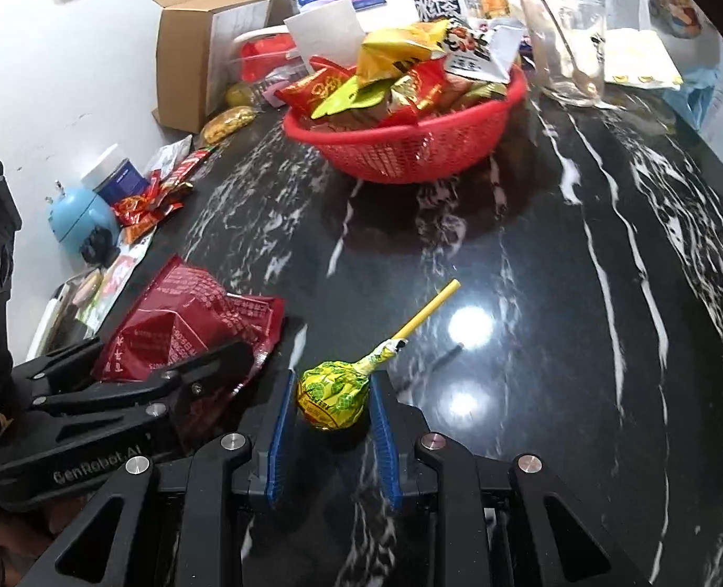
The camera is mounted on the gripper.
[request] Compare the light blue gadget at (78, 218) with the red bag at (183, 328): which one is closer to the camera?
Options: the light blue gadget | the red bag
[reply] the red bag
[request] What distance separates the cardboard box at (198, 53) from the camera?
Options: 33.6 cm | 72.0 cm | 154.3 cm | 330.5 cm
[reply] 33.6 cm
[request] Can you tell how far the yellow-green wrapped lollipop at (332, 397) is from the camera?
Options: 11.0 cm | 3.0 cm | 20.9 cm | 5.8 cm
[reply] 11.0 cm
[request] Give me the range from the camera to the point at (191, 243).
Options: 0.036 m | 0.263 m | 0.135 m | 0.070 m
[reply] 0.263 m
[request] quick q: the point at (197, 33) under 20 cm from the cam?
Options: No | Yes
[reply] No
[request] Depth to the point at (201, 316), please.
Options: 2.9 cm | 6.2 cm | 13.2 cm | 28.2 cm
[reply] 13.2 cm
